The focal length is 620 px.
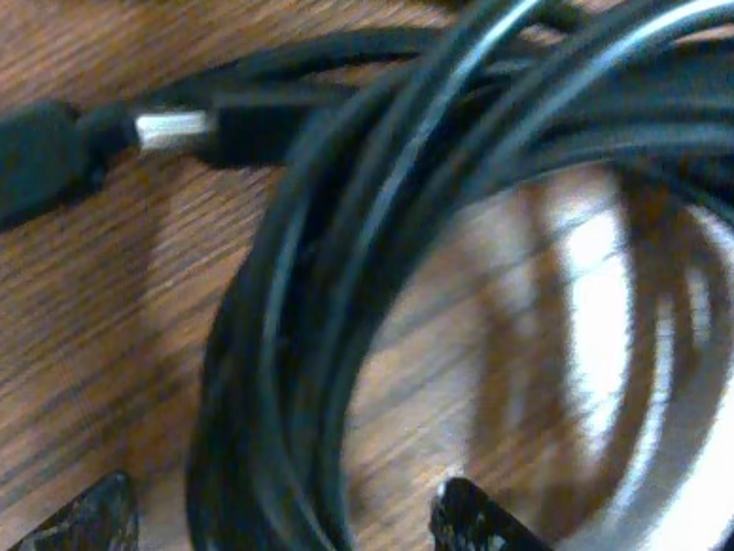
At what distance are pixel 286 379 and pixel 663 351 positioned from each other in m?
0.083

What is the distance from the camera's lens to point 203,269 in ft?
0.335

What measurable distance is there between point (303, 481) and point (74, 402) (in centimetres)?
4.4

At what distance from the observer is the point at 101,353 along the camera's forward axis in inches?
3.83

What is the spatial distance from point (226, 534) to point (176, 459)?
1.8cm

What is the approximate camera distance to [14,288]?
9.4 centimetres

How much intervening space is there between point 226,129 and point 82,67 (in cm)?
3.3

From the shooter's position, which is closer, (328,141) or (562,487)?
(328,141)

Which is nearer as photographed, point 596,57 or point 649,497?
point 596,57

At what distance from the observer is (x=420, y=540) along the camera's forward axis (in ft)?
0.362

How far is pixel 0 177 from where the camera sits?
8.8cm

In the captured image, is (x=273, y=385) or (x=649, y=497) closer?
(x=273, y=385)

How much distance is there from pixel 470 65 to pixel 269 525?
0.062 metres

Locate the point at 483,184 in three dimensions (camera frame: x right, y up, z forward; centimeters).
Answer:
(1.3, 1.0, 7.3)

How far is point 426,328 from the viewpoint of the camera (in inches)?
4.42

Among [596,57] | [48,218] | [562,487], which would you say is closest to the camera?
[596,57]

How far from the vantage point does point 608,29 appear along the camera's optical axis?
7.1 centimetres

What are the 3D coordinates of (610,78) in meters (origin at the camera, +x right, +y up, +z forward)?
(0.028, 0.023, 0.075)

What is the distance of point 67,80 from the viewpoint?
9.8 cm

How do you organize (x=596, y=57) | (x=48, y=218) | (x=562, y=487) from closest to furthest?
(x=596, y=57), (x=48, y=218), (x=562, y=487)

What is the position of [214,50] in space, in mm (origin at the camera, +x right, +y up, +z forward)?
(-26, 39, 104)

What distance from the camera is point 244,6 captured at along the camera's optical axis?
0.348ft
